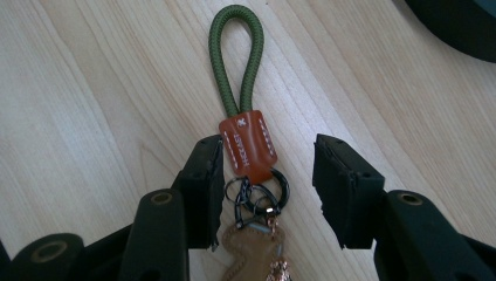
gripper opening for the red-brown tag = 2.5 centimetres.
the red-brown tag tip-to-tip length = 3.9 centimetres.
